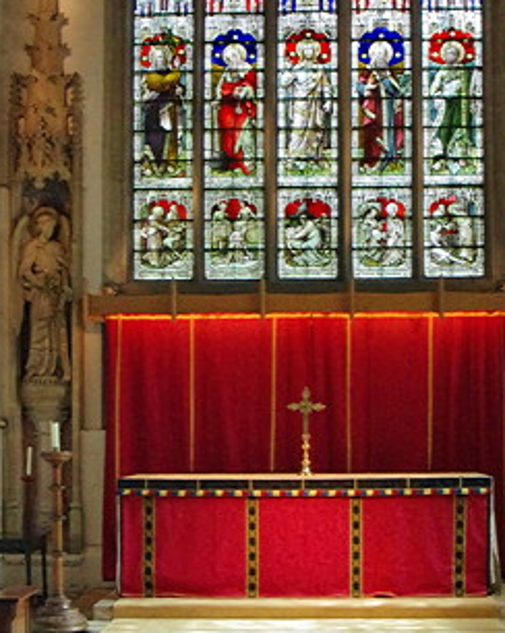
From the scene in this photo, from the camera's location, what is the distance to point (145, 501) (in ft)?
36.0

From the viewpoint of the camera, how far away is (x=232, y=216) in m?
13.3

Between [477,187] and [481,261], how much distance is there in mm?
634

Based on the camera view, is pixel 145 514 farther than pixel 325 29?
No

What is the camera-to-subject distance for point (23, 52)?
514 inches

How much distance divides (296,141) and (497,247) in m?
1.91

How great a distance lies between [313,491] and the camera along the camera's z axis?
10894 millimetres

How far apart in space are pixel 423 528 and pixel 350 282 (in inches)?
100.0

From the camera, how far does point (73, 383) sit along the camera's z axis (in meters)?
12.8

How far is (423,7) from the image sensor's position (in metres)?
13.3

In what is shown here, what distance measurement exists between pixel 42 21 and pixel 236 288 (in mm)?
2712

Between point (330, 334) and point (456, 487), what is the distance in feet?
7.57

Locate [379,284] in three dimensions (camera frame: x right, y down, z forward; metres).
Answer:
(1.05, -0.27, 13.08)

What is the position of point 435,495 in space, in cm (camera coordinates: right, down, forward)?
(126, 123, 1090)

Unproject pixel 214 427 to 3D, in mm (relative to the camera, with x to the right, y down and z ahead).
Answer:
(-308, 893, 12825)

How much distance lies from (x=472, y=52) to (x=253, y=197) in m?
2.23

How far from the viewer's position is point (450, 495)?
1090 centimetres

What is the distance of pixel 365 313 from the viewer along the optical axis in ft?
41.9

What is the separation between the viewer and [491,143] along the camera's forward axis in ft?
43.0

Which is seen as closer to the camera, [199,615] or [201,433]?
[199,615]

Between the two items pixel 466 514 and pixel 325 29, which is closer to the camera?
pixel 466 514
